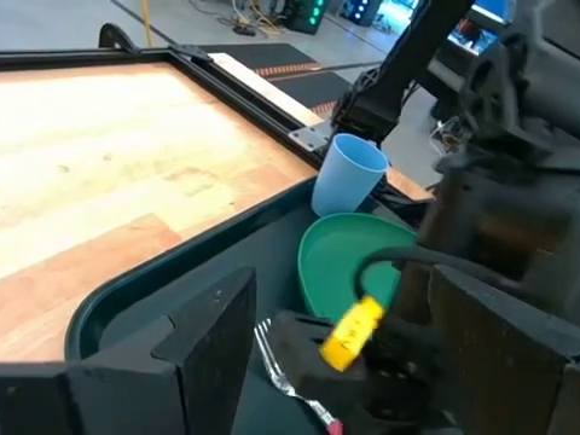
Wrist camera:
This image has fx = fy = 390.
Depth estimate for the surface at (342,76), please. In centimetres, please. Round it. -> 394 centimetres
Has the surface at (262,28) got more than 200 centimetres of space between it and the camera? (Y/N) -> Y
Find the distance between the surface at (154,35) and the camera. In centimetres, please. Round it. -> 301 centimetres
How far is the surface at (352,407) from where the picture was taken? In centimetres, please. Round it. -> 21 centimetres
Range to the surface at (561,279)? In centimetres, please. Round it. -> 13 centimetres
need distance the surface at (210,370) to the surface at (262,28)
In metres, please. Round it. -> 4.58 metres
